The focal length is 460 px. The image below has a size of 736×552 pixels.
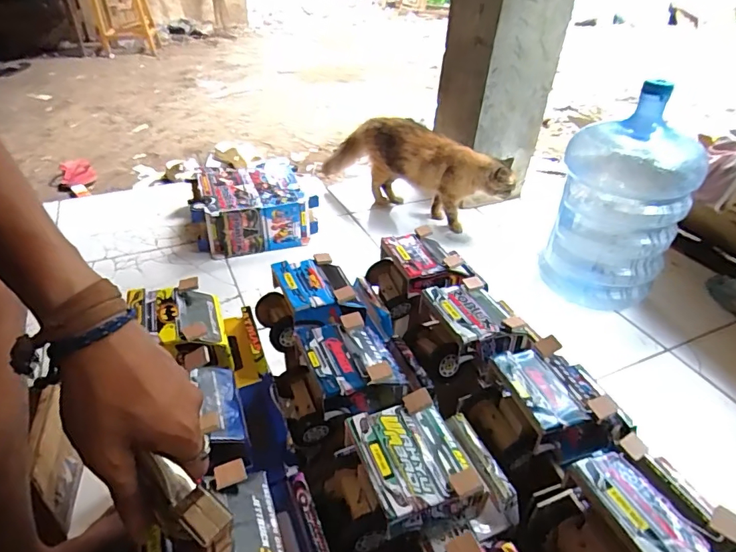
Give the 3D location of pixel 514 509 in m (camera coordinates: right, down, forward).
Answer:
(0.140, 0.223, 0.443)

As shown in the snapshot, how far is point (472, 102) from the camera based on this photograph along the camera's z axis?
1.319 meters

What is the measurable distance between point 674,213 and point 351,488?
2.733 feet

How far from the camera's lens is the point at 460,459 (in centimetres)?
43.2

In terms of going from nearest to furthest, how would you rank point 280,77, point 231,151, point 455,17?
1. point 455,17
2. point 231,151
3. point 280,77

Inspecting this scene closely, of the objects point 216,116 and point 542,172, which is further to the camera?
point 216,116

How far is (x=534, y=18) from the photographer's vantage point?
3.590 ft

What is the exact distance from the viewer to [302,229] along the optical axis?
1.252 m

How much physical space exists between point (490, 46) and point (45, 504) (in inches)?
51.38

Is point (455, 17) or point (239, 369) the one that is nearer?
point (239, 369)

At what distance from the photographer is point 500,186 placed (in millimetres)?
1223

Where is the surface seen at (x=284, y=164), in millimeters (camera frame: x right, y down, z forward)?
(-276, -370, 1525)

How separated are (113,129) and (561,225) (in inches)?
75.23

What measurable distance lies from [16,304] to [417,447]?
0.414m

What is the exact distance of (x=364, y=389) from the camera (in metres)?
0.475

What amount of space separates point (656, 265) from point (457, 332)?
677mm

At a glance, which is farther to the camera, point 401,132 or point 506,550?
point 401,132

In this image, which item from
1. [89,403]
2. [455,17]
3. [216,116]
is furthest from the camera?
[216,116]

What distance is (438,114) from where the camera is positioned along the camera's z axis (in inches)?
54.99

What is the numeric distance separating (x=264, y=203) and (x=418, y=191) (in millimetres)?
525

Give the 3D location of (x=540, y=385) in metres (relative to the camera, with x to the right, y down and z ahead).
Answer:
(0.179, 0.114, 0.482)

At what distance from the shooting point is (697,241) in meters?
1.626

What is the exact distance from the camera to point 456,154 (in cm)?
123.0
